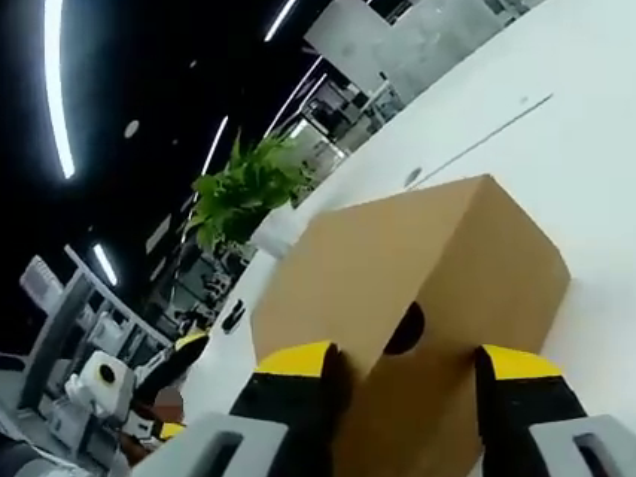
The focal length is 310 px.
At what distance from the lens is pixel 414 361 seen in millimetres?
103

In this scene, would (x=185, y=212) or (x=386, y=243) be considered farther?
(x=185, y=212)

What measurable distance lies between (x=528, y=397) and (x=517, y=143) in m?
0.286

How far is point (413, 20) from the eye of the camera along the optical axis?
82.4cm

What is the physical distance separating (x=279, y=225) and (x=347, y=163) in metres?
0.473

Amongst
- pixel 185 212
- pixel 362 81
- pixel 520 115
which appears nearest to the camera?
pixel 520 115

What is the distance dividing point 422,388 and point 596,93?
0.983 feet

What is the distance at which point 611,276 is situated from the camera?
4.35 inches

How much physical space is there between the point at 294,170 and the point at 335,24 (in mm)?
4911

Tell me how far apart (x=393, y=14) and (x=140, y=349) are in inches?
240.42

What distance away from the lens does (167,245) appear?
17.538 feet

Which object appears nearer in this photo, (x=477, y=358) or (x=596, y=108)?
(x=477, y=358)

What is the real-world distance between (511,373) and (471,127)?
1.324 feet

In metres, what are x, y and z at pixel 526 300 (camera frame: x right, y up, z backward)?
(0.092, -0.031, -0.118)

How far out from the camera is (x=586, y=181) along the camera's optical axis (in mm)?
158

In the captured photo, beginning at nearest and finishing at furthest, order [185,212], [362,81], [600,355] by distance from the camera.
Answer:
[600,355], [362,81], [185,212]

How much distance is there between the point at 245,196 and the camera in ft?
2.481

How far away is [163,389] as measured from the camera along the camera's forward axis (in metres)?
0.350

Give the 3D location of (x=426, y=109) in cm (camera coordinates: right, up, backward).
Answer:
(25.4, 31.2, -67.7)

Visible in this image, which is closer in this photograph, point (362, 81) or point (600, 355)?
point (600, 355)

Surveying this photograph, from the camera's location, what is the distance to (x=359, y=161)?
3.069ft

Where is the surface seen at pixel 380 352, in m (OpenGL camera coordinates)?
(0.020, -0.039, -0.100)

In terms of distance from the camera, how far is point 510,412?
6.3 cm
